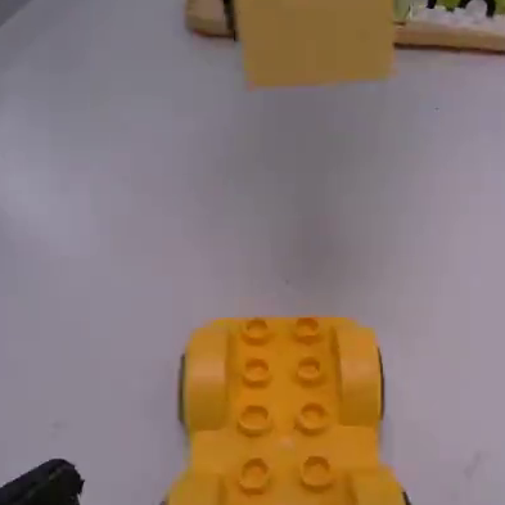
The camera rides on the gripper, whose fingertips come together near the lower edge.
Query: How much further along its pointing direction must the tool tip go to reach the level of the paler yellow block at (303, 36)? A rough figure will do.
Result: 4cm.
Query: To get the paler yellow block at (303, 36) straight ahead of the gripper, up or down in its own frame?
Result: Up.
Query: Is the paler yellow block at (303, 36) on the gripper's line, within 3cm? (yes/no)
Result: No.
